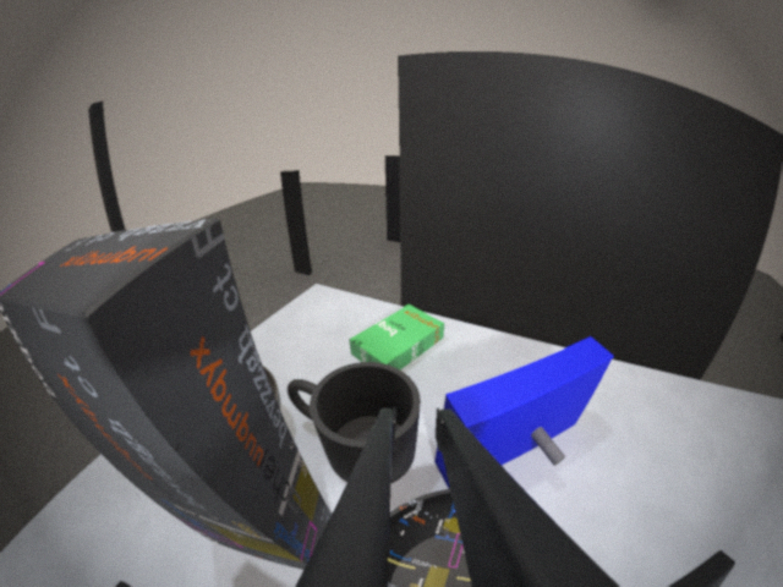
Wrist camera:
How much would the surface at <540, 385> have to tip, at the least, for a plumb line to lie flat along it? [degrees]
90
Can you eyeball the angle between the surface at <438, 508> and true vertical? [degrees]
34
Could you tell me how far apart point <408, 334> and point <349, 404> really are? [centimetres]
11.6
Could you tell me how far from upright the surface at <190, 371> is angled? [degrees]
0
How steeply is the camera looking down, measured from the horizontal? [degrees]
31
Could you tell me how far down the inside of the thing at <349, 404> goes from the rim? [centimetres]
6.4
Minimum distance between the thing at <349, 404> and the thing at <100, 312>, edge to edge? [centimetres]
3.0
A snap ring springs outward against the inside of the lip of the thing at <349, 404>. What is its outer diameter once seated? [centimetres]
6.8
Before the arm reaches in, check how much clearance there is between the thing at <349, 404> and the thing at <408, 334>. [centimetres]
4.5
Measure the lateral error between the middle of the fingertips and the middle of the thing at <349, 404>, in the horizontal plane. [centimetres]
6.4
